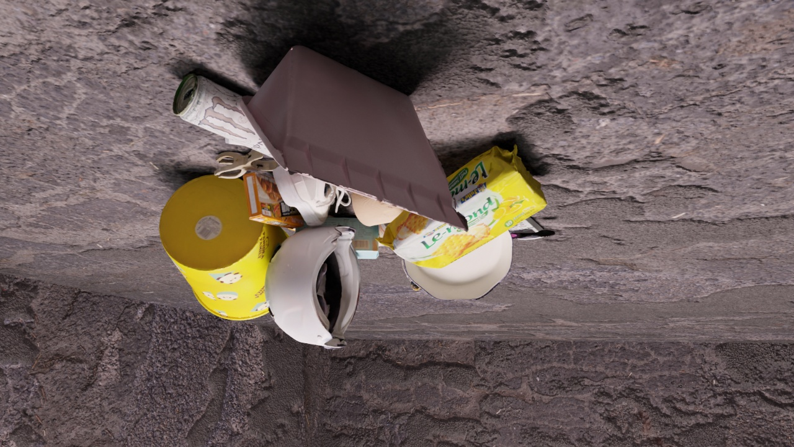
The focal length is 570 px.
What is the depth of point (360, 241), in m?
1.153
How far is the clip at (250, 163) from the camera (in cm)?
92.1
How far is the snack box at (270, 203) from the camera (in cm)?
97.2
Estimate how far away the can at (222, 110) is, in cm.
73.3
